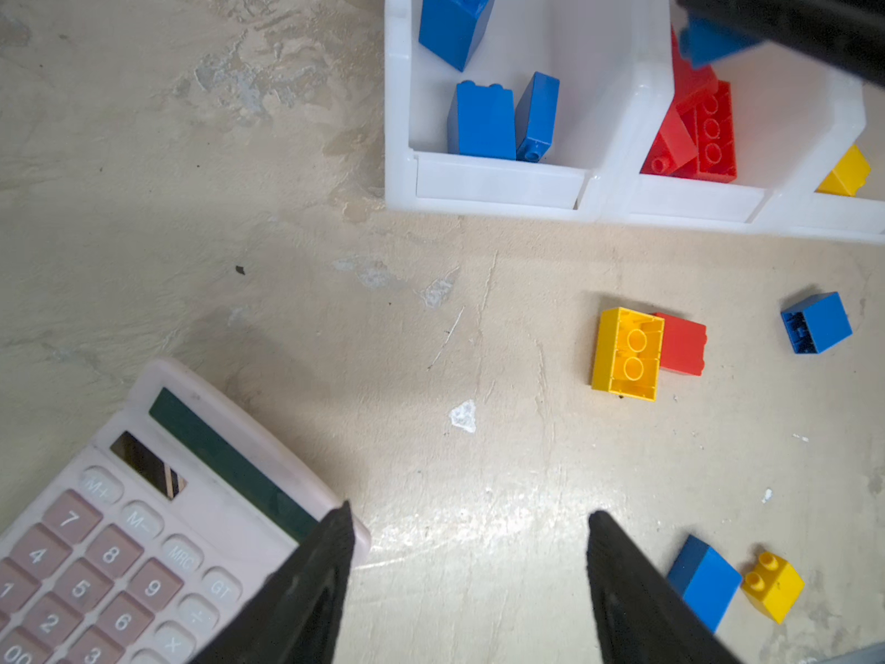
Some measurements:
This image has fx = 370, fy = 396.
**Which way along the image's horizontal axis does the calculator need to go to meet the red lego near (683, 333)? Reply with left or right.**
right

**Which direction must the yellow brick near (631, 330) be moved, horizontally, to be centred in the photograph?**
left

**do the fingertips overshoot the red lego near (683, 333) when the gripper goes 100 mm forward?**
no

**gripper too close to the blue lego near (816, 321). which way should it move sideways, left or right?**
left

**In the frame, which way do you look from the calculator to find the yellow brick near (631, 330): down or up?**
up

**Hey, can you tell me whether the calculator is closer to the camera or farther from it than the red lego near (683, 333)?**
closer

